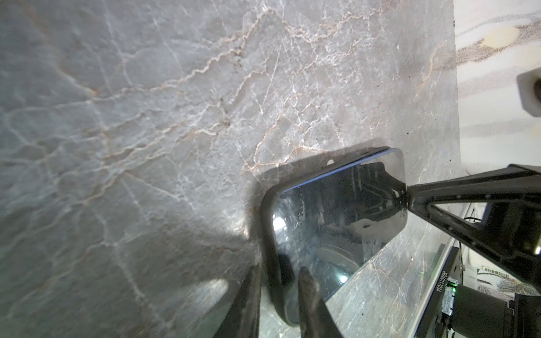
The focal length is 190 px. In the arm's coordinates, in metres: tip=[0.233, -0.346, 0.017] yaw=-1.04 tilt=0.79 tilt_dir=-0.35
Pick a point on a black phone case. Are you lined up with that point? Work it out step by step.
Black phone case: at (268, 234)
Where the gripper would land, going straight down: (275, 276)
Error right in the picture ~ -0.004 m
Error up in the picture ~ 0.020 m
Picture right, in the arm's axes = (cos(yaw), sin(yaw)) = (cos(-1.04), sin(-1.04)) = (0.506, -0.862)
Picture up, in the arm's axes = (-sin(yaw), cos(yaw)) = (0.862, 0.506)
Move = error right * picture right + error up * picture up = -0.004 * (0.506, -0.862) + 0.020 * (0.862, 0.506) = (0.015, 0.014) m
New position = tip + move = (0.233, -0.346) + (0.015, 0.014) = (0.248, -0.332) m
Distance to move = sqrt(0.015**2 + 0.014**2) = 0.021 m
Lined up (within 0.02 m)? 0.021 >= 0.02, so no
